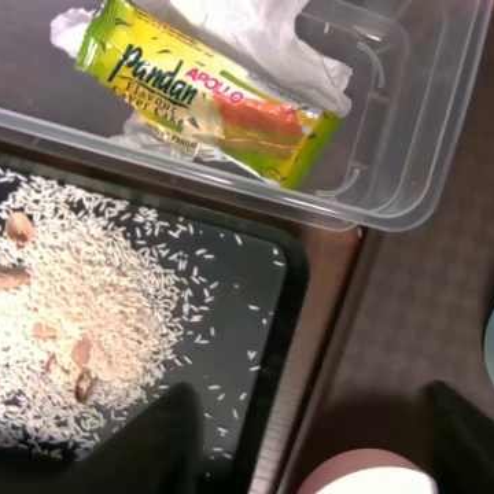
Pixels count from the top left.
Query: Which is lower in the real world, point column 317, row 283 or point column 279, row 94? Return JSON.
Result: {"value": "point column 317, row 283"}
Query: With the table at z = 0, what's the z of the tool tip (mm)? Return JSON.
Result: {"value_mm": 195}
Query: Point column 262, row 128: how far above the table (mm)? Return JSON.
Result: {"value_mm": 29}
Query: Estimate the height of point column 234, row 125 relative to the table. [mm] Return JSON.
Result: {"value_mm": 30}
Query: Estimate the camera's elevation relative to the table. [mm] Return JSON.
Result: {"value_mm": 288}
